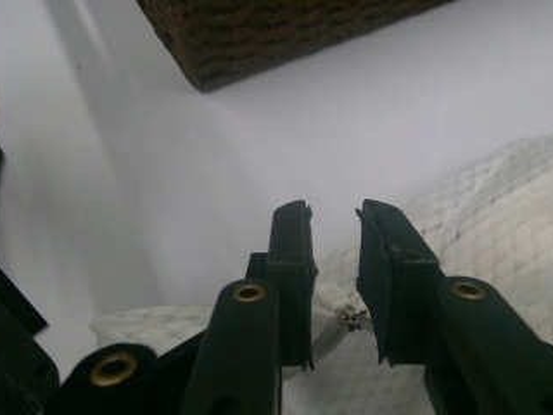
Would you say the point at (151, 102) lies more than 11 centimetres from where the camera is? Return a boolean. True
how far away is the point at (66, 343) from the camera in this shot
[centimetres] It's 16.8 centimetres away.
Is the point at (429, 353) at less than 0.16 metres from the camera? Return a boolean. True
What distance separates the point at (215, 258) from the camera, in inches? It's about 7.4 inches away.
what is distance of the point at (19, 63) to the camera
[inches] About 10.5 inches from the camera.
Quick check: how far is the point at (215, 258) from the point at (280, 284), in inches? 4.6 inches
